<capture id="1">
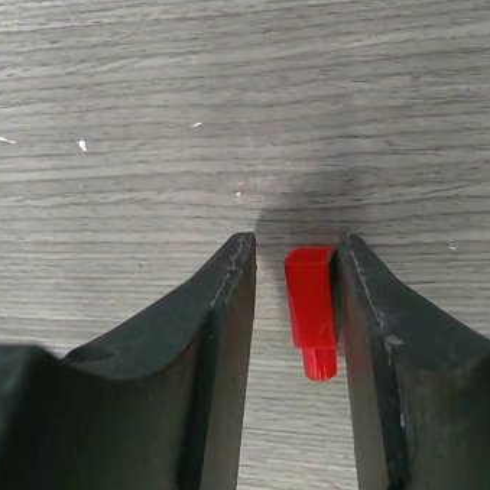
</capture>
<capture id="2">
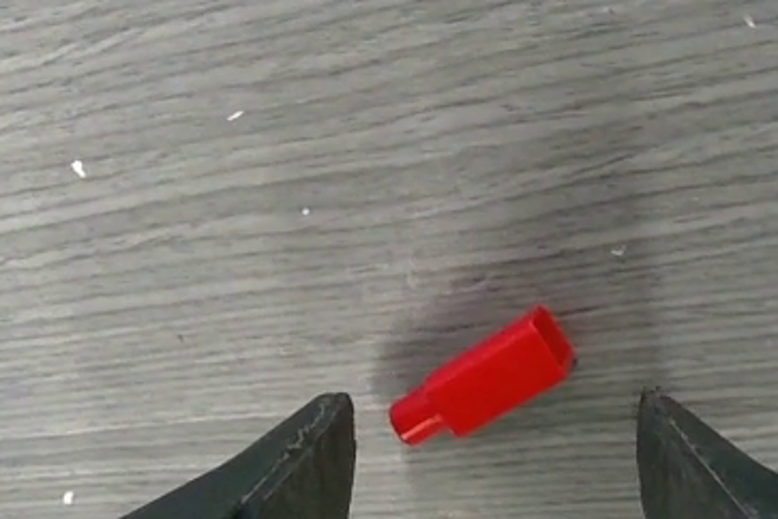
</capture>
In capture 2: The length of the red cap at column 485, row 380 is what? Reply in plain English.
In real life, the red cap at column 485, row 380 is about 35 mm long.
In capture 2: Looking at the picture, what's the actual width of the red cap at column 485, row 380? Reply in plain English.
The width of the red cap at column 485, row 380 is 12 mm.
